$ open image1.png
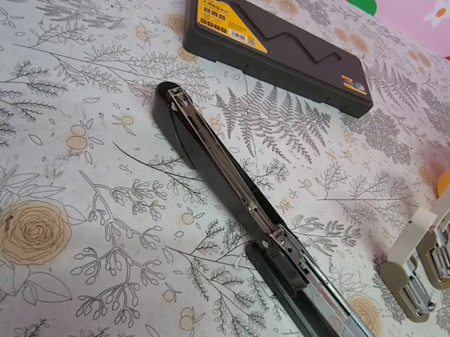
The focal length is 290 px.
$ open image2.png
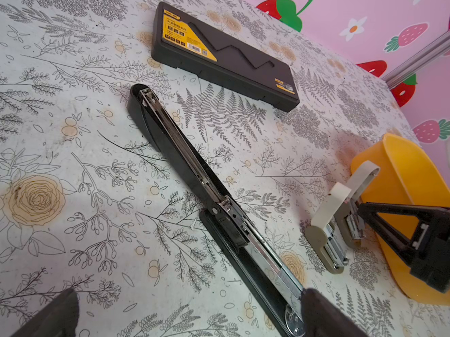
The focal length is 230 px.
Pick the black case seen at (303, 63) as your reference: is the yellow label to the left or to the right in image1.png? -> left
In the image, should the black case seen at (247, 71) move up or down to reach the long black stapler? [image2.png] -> down
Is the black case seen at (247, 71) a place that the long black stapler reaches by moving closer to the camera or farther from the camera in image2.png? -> farther
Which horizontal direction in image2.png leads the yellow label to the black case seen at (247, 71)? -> right
